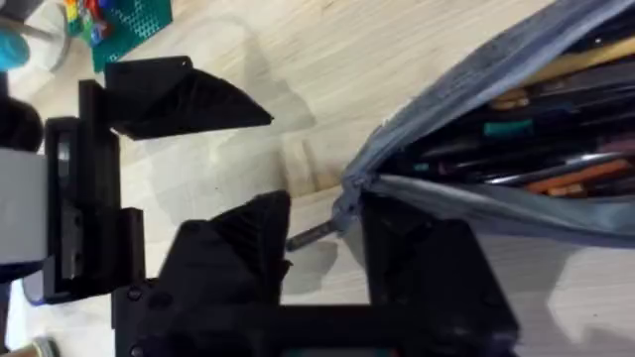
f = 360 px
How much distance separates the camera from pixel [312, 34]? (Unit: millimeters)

304

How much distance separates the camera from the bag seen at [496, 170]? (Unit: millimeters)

186

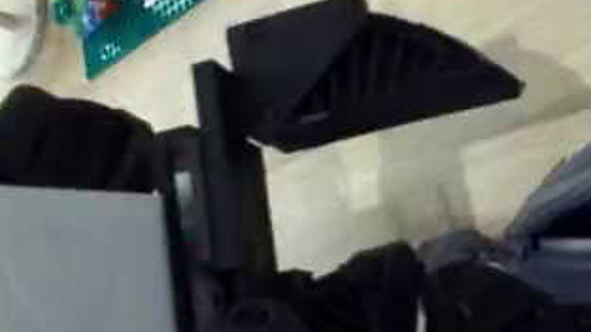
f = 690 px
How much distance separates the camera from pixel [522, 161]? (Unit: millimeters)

306

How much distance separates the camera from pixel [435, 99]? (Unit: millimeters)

245

